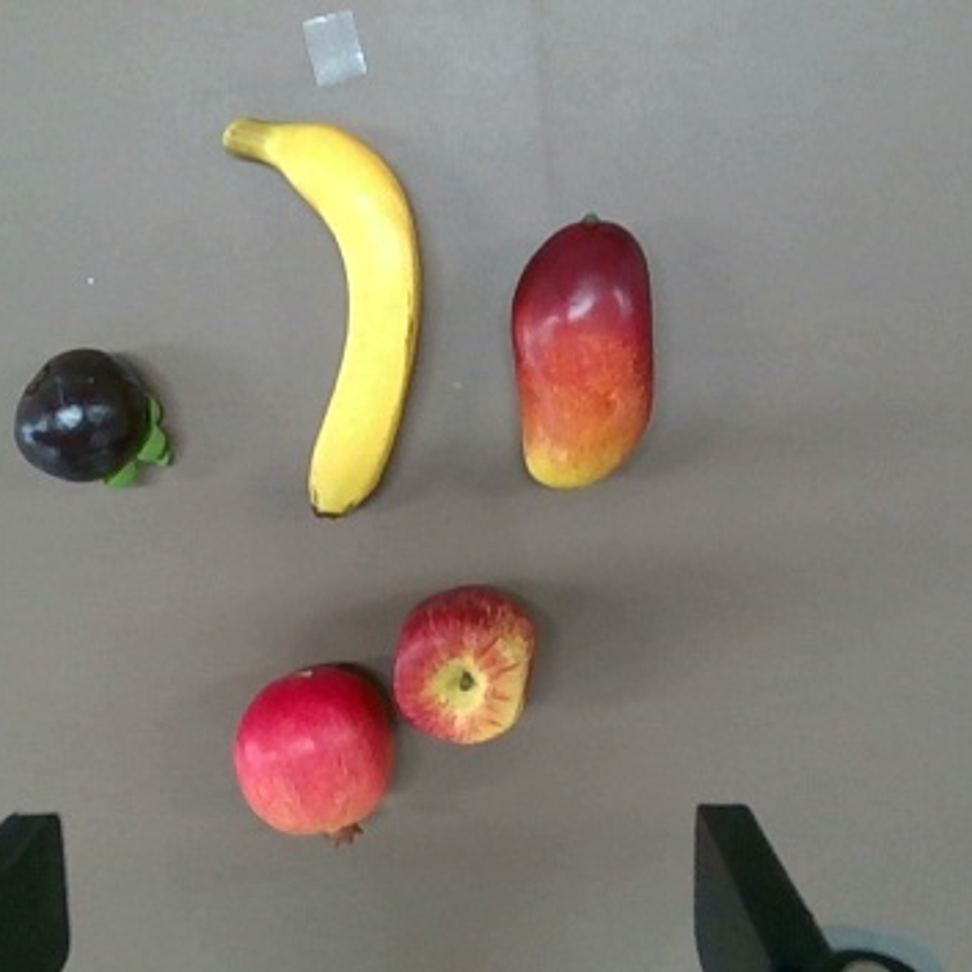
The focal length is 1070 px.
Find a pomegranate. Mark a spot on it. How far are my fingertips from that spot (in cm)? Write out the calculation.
Where the fingertips would meet: at (387, 833), depth ≈ 16.4 cm
Pomegranate: at (312, 750), depth ≈ 49.3 cm
Forward = object depth - fingertip depth = 49.3 - 16.4 = 32.9 cm
Right of the fingertips ≈ -5.5 cm
Down from the fingertips ≈ 8.6 cm
Total distance = √(forward² + right² + down²) = √(32.9² + (-5.5)² + 8.6²) = 34.4 cm
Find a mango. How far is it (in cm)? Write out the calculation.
Location: (585, 348)
Edges: (583, 221), (583, 486)
Size in pixels = 486 - 221 = 265 px
Physical size ≈ 11.7 cm
Distance from the camera = focal length × physical size / size in pixels = 1070 × 11.7 / 265 = 47.2 cm
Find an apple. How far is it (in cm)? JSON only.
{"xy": [469, 664], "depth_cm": 48.4}
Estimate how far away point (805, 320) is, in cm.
50.3
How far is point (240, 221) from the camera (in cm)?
51.1
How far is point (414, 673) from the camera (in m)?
0.488
